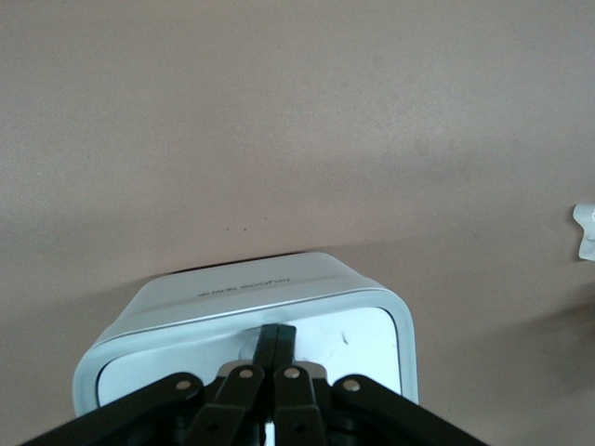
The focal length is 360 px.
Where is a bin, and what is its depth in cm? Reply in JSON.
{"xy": [232, 298], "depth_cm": 17.4}
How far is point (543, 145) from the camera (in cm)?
30.4
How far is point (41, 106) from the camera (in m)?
0.223
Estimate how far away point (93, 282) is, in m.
0.244
